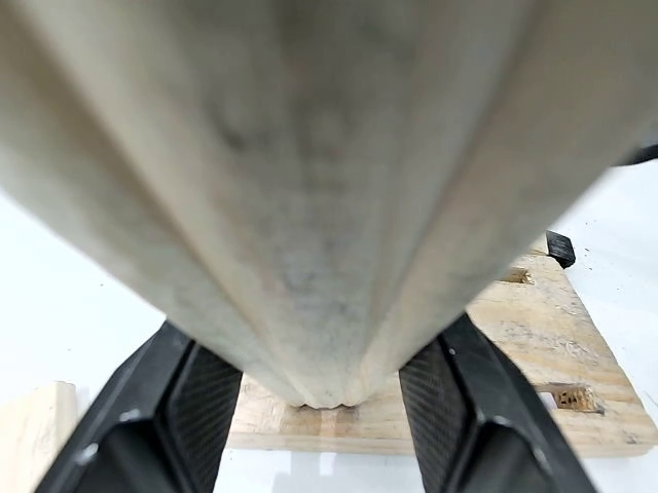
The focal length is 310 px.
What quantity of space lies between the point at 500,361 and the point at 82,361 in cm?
19.9

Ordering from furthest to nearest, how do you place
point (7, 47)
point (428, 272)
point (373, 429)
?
point (373, 429) → point (428, 272) → point (7, 47)

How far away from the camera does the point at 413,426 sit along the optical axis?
7.3cm

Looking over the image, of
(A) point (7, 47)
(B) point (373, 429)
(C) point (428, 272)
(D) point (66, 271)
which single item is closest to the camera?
(A) point (7, 47)

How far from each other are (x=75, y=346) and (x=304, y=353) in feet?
0.567

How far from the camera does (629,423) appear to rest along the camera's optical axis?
119 mm

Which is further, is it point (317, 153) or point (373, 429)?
point (373, 429)

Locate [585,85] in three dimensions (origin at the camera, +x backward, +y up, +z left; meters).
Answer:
(-0.031, 0.018, -0.026)

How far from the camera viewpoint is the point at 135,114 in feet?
0.102

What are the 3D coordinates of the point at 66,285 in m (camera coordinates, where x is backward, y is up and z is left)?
(-0.191, -0.014, 0.161)

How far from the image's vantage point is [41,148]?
0.033 metres

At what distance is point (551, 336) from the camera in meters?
0.140

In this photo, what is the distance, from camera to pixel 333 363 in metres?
0.068

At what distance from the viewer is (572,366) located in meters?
0.131

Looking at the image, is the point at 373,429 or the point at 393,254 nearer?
the point at 393,254

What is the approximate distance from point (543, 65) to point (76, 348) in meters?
0.221

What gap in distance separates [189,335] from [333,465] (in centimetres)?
9.7

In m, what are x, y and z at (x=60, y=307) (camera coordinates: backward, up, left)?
(-0.182, -0.026, 0.157)

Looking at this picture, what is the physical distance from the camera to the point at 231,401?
2.94 inches

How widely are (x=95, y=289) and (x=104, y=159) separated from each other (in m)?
0.201

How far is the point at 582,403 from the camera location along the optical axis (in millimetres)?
123

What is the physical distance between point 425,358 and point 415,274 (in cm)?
2.6

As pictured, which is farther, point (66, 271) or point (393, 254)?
point (66, 271)
